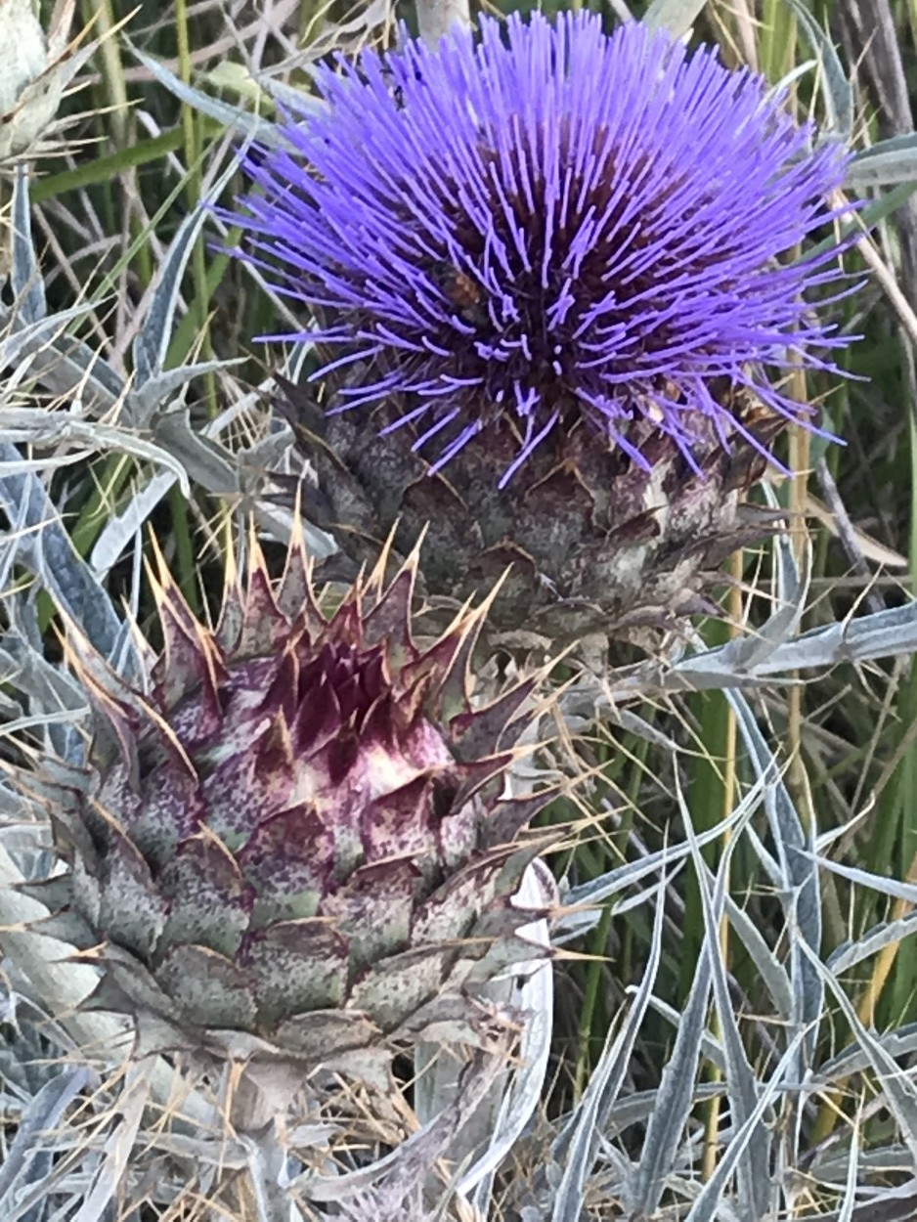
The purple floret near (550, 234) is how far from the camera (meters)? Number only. 0.248
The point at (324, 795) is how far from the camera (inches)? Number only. 8.4
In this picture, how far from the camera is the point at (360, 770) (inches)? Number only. 8.4
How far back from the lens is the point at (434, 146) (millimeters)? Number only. 256
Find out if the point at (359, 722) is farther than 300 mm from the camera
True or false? false
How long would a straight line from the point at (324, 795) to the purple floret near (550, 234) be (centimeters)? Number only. 7.4
